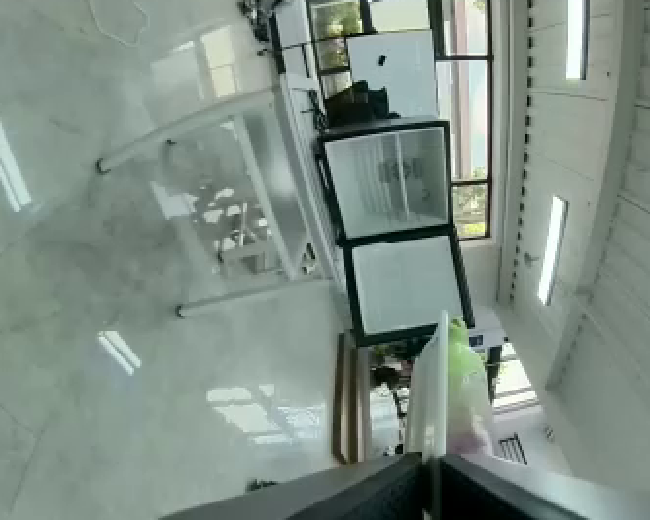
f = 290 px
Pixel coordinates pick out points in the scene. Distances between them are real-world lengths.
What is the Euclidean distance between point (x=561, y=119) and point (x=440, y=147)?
2.54 meters

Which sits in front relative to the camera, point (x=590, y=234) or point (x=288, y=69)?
point (x=590, y=234)

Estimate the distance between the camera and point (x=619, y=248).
1.63 meters

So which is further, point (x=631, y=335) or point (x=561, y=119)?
point (x=561, y=119)

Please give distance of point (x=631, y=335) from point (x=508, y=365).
2.42 meters

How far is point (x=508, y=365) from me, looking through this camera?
3.66 meters

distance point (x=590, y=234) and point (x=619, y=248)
0.28 meters

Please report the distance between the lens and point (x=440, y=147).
1.00 meters

